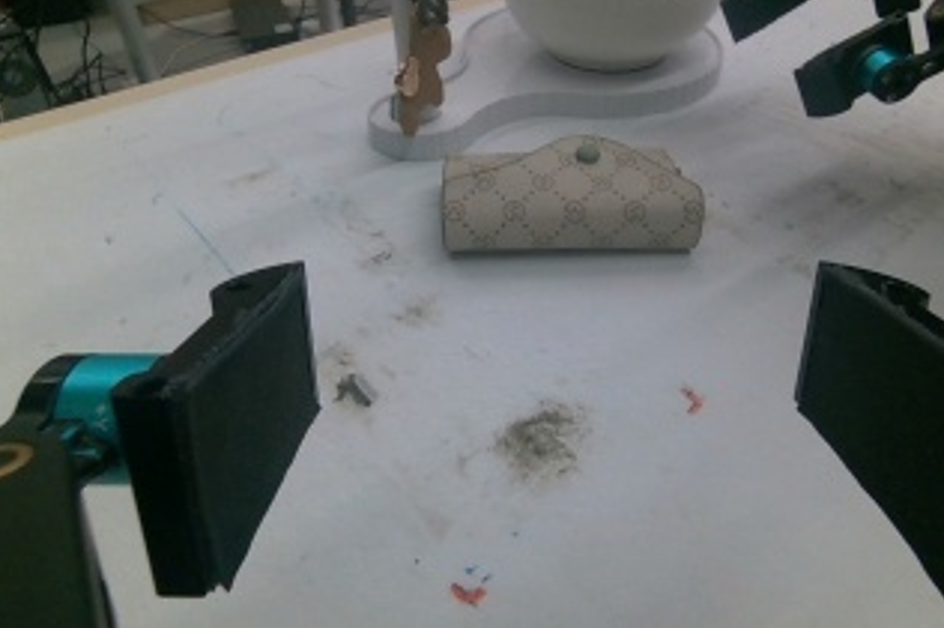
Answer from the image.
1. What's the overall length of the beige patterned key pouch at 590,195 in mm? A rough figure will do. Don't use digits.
one hundred five millimetres
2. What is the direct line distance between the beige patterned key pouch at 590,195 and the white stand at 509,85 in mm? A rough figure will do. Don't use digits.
one hundred forty-one millimetres
